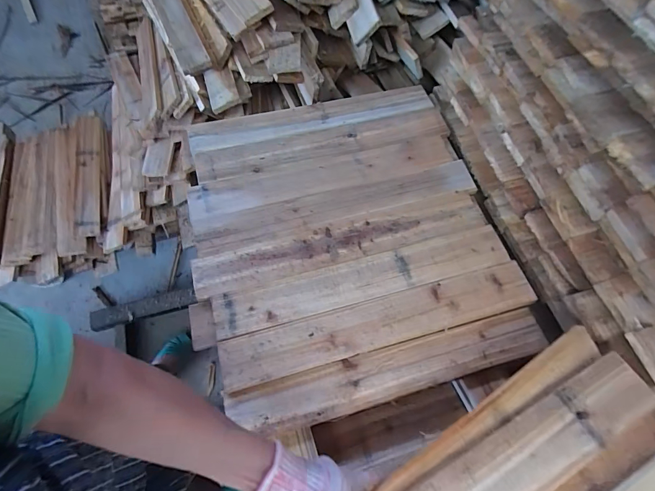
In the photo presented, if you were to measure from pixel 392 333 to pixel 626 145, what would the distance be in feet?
1.247

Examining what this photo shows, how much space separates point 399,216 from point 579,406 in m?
0.365

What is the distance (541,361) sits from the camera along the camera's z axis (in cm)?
47.5

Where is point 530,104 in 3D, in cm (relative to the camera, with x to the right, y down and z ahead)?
(31.3, -21.8, 56.8)

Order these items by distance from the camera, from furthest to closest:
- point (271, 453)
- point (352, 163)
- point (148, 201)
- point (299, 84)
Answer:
point (148, 201) → point (299, 84) → point (352, 163) → point (271, 453)

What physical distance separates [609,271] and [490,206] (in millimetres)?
230

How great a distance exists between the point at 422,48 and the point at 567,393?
0.894 metres

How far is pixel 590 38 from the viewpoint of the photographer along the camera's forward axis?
455 millimetres

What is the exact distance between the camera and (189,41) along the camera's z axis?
0.946 metres

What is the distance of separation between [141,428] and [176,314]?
98.0cm

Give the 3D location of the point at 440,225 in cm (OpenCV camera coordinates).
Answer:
(19.7, -3.5, 64.1)

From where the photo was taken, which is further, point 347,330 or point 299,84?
point 299,84

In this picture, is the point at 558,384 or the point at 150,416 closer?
the point at 150,416

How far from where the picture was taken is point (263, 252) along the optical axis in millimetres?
609

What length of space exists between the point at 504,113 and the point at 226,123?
0.519m

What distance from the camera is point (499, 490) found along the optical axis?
39.6 centimetres

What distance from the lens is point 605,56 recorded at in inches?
17.57

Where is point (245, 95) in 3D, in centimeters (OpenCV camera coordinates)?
(-21.0, -38.2, 93.9)

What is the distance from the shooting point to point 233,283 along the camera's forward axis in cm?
58.9

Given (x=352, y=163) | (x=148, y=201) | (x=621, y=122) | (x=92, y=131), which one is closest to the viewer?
(x=621, y=122)

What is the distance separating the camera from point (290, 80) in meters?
0.891

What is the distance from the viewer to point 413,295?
22.87 inches
